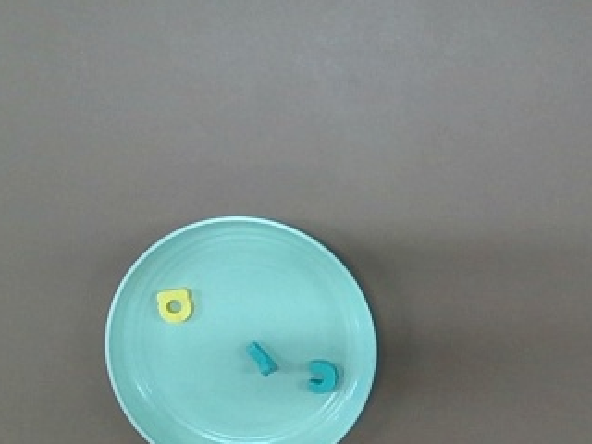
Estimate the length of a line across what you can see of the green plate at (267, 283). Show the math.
Actual span: about 19.5 cm
Edges: (106, 347), (374, 347)
Span in pixels = 374 - 106 = 268 px
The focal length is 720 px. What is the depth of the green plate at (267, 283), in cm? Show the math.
Depth = focal length * actual span / span in pixels = 720 * 19.5 / 268 = 52.4 cm
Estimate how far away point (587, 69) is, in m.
0.51
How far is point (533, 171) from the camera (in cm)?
52.5
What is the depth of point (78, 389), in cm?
55.4
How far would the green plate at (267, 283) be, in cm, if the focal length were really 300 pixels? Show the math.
Depth = focal length * actual span / span in pixels = 300 * 19.5 / 268 = 21.8 cm
